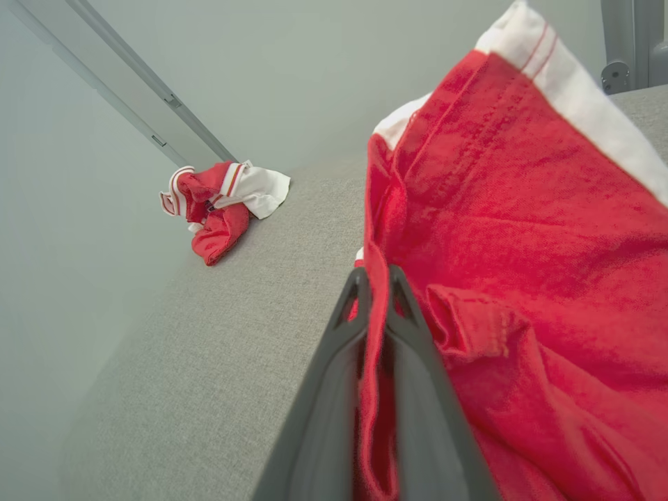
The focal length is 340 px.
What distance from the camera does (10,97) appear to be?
70.3 cm

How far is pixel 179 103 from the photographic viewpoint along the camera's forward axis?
2.953 feet

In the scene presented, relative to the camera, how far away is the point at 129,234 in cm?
85.0

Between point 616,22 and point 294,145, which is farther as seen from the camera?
point 294,145

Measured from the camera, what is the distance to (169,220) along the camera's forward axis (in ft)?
2.954

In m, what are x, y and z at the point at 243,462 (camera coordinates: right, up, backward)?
(-0.058, -0.137, -0.225)

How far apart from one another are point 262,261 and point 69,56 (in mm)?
773

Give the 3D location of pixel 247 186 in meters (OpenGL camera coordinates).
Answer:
(-0.104, 0.078, -0.424)

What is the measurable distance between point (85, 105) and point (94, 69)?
0.087 m

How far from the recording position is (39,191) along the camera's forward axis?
74.0 cm

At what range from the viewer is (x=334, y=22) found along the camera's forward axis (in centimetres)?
55.8

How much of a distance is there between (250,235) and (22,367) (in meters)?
0.640

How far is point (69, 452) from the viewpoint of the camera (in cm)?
39.4

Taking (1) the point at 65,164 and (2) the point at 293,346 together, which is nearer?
(2) the point at 293,346

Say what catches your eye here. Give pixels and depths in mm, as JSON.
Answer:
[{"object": "red cloth", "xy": [544, 243], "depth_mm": 122}]

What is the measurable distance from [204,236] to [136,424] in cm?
21.4

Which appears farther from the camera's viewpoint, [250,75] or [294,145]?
[294,145]

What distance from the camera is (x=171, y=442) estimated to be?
0.287 meters
